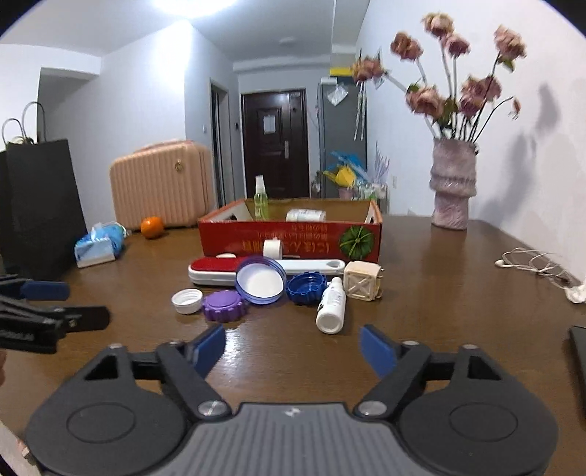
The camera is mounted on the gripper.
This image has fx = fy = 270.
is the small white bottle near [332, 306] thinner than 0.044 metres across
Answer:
Yes.
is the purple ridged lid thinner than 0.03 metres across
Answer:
No.
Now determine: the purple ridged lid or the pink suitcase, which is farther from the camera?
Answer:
The pink suitcase.
